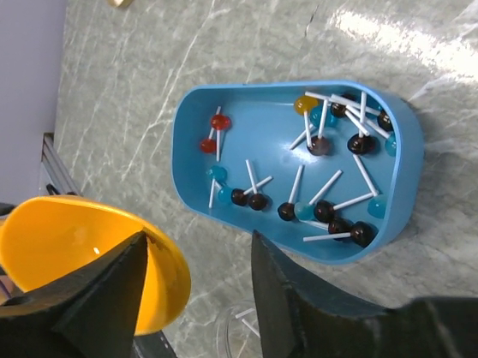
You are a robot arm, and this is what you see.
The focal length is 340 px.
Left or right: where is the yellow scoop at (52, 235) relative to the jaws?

Left.

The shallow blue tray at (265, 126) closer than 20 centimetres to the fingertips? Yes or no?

Yes.

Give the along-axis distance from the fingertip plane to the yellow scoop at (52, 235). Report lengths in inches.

About 0.7 inches.

